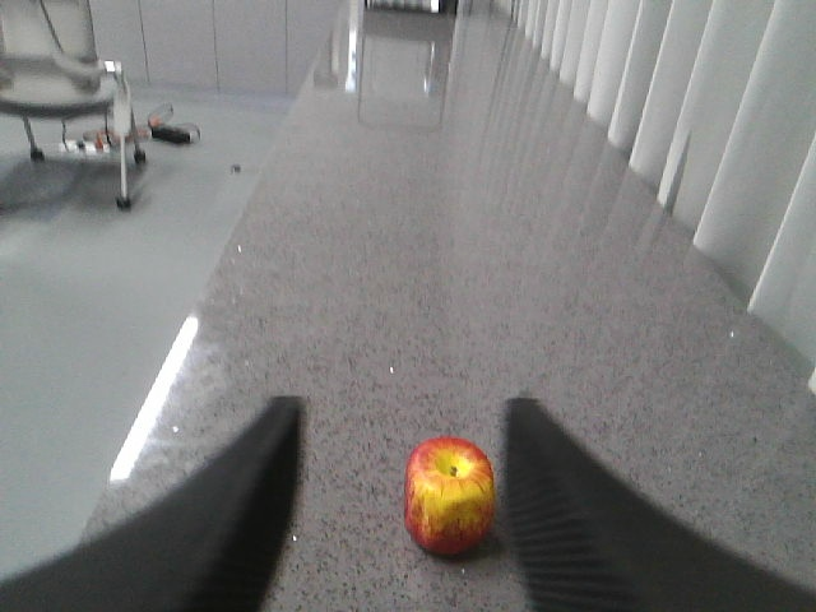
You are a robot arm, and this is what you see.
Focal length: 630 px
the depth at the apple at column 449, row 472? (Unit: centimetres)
44.2 cm.

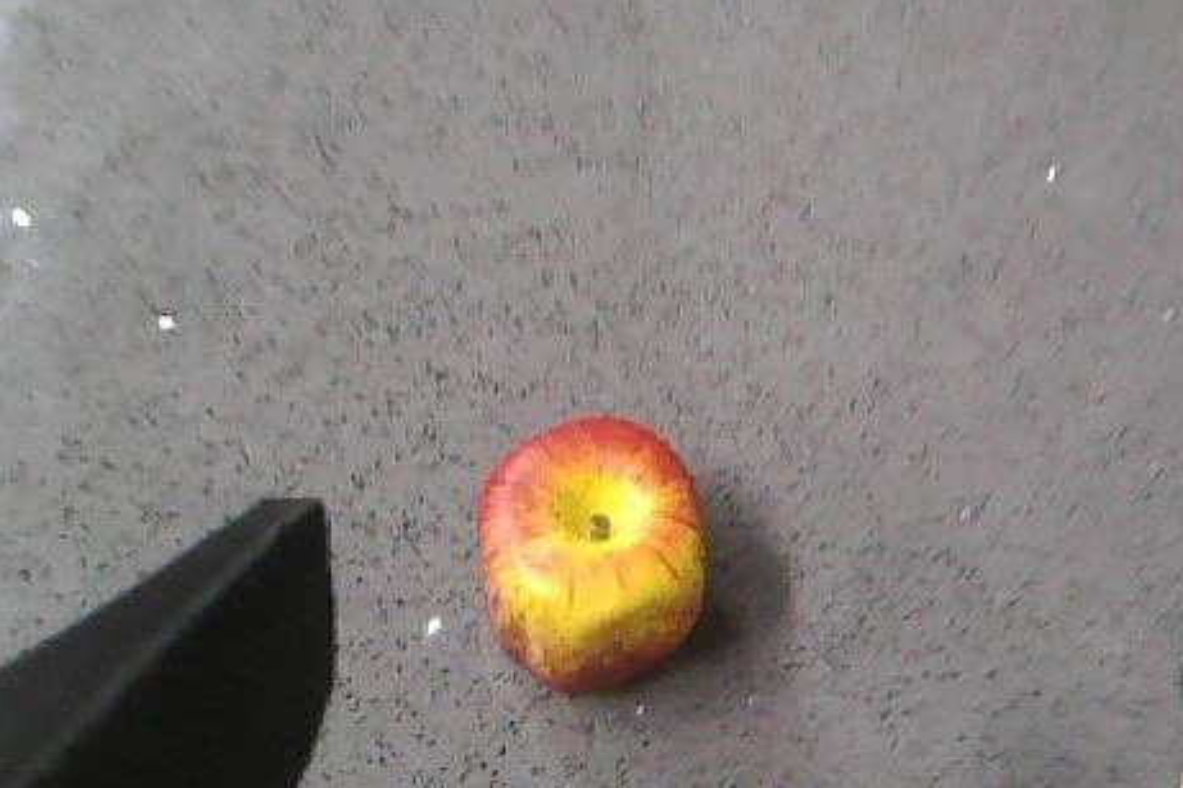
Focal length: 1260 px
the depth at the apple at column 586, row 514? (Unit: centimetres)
35.0 cm.

